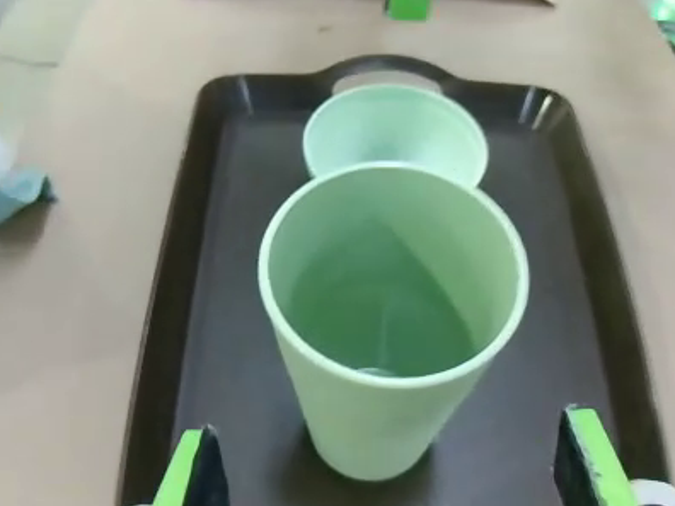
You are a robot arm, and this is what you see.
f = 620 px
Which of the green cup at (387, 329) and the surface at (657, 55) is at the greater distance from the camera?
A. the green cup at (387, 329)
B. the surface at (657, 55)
B.

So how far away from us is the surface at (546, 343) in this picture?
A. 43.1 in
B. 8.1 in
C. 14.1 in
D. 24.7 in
C.

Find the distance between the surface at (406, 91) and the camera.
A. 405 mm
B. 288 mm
A.

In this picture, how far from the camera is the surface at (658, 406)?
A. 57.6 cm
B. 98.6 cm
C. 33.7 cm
C.

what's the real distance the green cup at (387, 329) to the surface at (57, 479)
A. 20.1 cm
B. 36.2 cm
A.

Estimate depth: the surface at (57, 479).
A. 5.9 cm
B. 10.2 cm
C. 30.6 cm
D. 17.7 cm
C.

